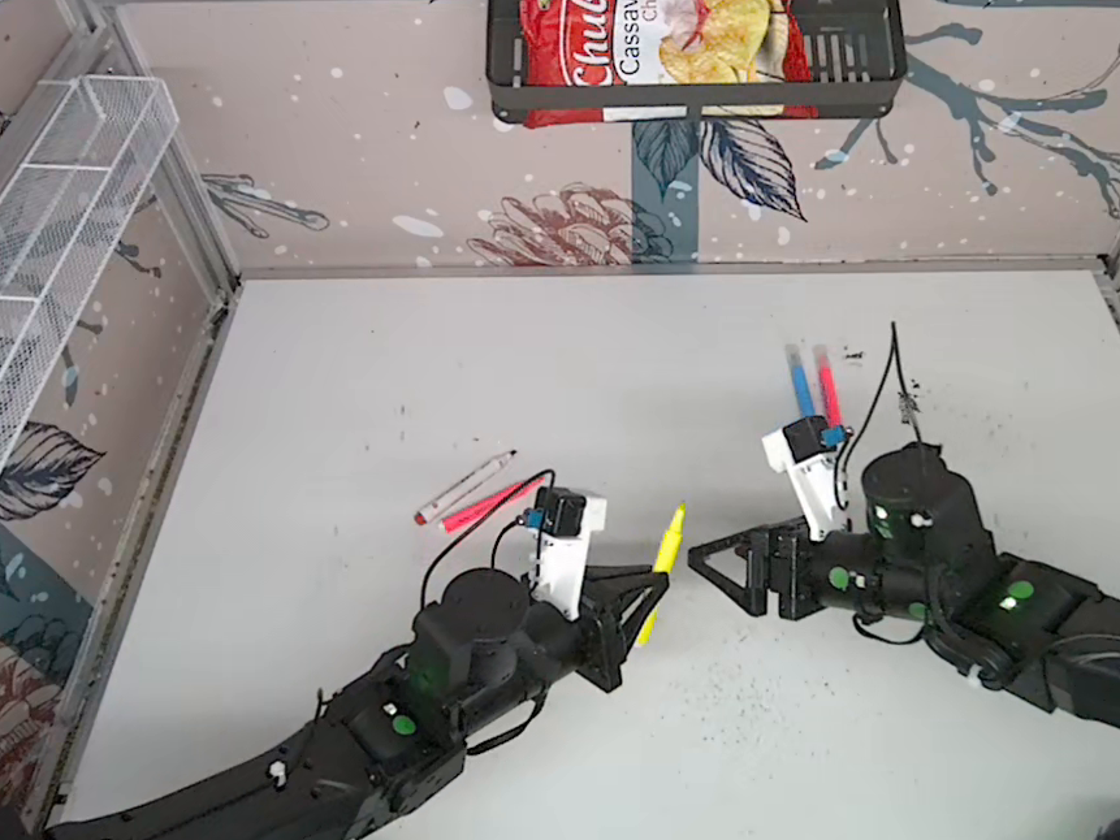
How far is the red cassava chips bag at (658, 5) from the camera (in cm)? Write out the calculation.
Physical size ≈ 25.0 cm
Endpoints: (526, 5), (791, 5)
Size in pixels = 791 − 526 = 265 px
Focal length ≈ 950 px
Distance = focal length × physical size ÷ size in pixels = 950 × 25.0 ÷ 265 = 89.6 cm
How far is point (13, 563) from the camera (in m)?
0.868
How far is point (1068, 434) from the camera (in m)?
1.065
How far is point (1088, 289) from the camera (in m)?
1.224
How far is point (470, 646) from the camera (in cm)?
58.9
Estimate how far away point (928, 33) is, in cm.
103.1
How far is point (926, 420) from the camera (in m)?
1.090
